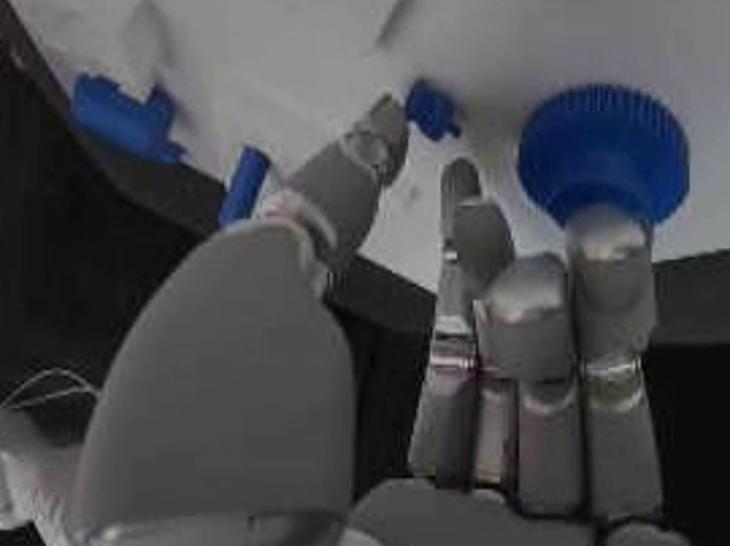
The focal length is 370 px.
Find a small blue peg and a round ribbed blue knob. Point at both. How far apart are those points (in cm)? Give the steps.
Small blue peg: at (436, 109), depth ≈ 11.8 cm
Round ribbed blue knob: at (601, 147), depth ≈ 9.8 cm
Gap in the image plane ≈ 5.0 cm
Depth gap = 11.8 − 9.8 = 2.0 cm
Distance = √(gap in the image plane² + depth gap²) = √(5.0² + 2.0²) = 5.4 cm
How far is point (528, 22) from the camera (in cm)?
8.9
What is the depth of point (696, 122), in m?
0.088
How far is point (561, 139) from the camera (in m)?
0.106
